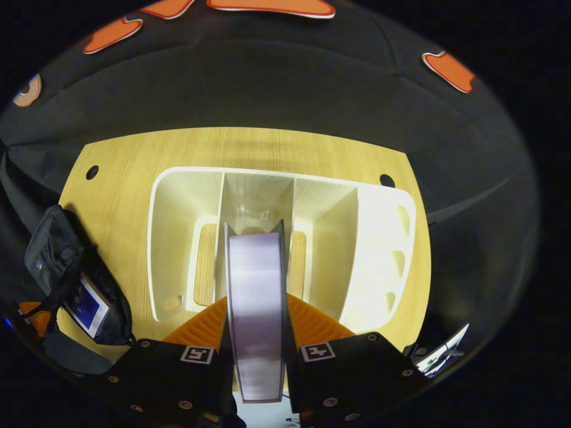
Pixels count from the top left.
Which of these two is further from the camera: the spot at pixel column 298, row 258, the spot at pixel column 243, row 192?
spot at pixel column 298, row 258
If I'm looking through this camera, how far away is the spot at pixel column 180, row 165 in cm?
36.4
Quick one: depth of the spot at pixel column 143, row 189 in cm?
33.2
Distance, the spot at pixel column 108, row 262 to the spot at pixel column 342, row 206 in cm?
48.1
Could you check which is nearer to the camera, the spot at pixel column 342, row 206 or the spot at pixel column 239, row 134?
spot at pixel column 342, row 206
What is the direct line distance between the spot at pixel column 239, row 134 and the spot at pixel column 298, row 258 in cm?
34.6
